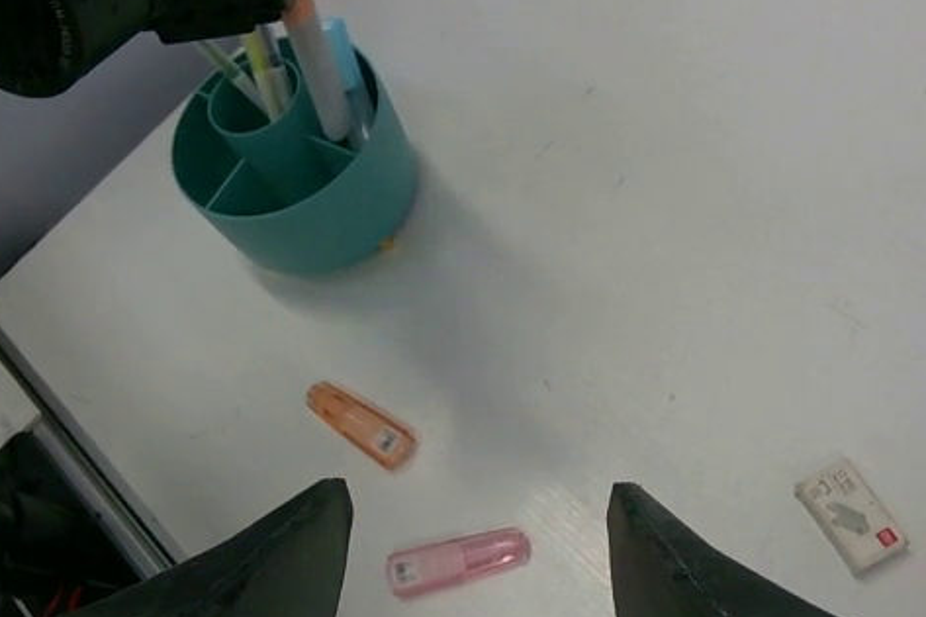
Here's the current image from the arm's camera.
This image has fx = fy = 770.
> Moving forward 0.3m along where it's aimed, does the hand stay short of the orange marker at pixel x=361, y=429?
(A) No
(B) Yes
(A) No
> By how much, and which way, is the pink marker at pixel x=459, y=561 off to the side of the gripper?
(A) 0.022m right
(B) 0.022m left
(B) 0.022m left
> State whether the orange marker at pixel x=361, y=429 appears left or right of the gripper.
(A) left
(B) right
(A) left
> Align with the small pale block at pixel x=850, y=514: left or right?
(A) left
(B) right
(B) right
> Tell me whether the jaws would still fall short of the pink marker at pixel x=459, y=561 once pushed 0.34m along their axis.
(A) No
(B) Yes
(A) No
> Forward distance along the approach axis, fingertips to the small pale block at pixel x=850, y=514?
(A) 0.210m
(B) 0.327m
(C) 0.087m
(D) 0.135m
(D) 0.135m
